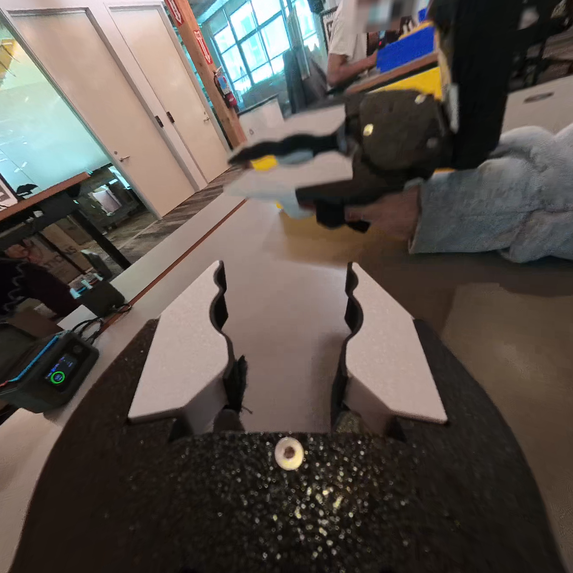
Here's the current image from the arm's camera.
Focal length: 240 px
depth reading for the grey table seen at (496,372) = 14 cm
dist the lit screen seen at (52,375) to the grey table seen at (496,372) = 39 cm
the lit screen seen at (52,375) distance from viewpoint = 26 cm
